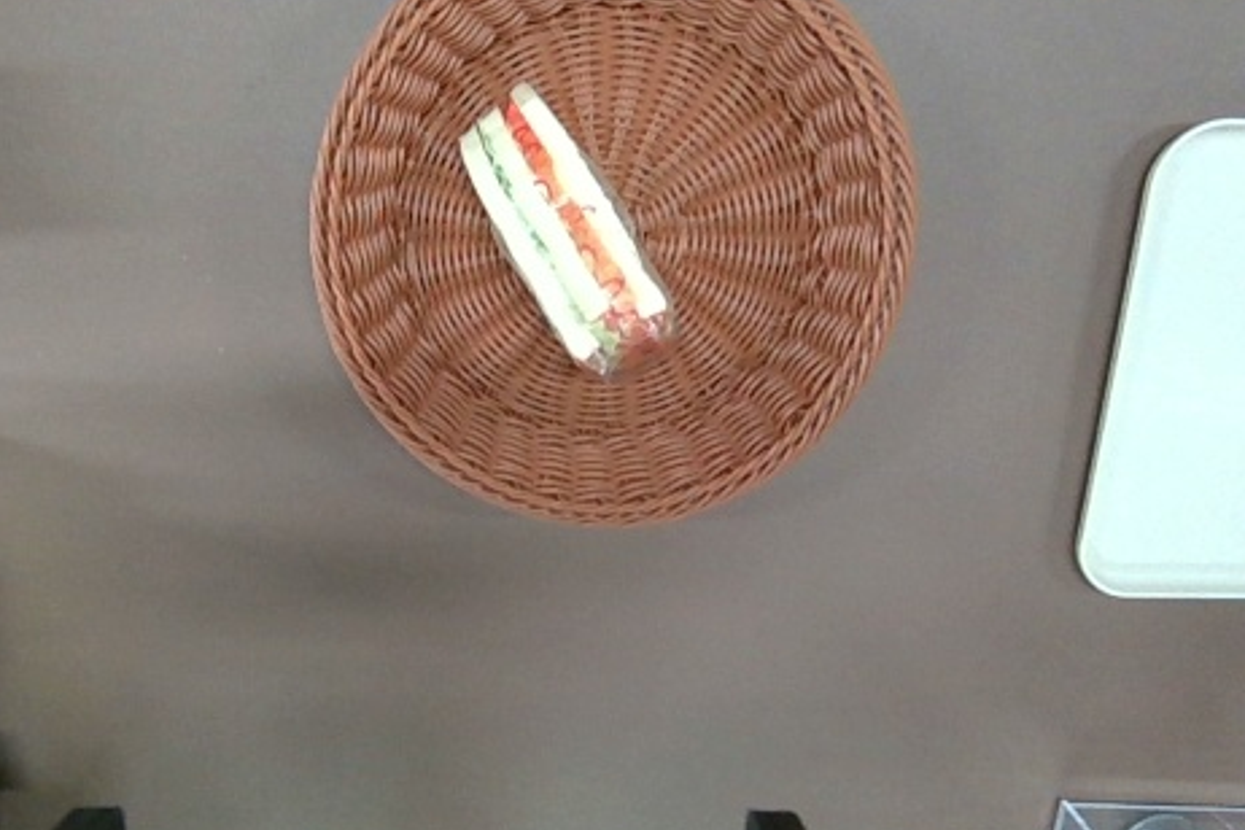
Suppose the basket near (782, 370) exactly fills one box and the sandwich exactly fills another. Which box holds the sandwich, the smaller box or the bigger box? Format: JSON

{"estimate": "the smaller box"}

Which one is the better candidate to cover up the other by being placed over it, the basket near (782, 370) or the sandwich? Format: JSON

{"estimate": "the basket"}

